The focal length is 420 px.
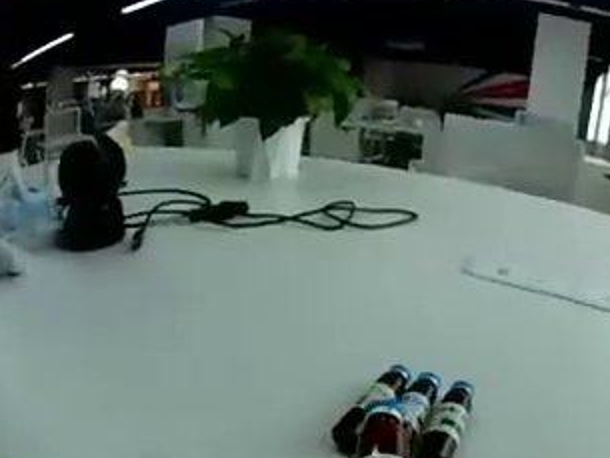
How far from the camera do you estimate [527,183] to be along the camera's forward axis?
1.234m

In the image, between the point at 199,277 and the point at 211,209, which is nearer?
the point at 199,277

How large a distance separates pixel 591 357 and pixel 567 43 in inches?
226.42

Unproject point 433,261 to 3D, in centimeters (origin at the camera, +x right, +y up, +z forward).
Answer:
(14.4, -3.5, 46.3)

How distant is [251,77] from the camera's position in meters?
0.761

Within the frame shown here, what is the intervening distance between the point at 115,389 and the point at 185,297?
13.5 centimetres

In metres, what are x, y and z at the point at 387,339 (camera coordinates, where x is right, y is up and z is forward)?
(0.061, -0.083, 0.306)

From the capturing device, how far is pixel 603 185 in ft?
7.840

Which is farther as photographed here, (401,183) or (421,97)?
(421,97)

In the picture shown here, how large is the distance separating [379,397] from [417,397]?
0.022 m

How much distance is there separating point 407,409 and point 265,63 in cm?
69.7

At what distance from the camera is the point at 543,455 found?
0.181m

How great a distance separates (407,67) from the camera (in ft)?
19.012

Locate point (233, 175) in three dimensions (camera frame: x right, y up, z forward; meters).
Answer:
(-0.164, 0.123, 0.943)

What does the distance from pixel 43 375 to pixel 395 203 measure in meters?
0.599

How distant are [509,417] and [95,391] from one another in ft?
0.877

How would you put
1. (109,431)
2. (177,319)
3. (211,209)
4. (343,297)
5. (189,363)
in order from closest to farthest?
(109,431), (189,363), (177,319), (343,297), (211,209)

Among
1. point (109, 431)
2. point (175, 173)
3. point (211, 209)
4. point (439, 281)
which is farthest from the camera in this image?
point (175, 173)

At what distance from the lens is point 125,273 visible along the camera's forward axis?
1.393 ft

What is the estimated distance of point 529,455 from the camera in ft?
0.601

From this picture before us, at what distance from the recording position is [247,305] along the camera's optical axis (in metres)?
0.358

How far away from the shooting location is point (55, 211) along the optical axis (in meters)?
0.559
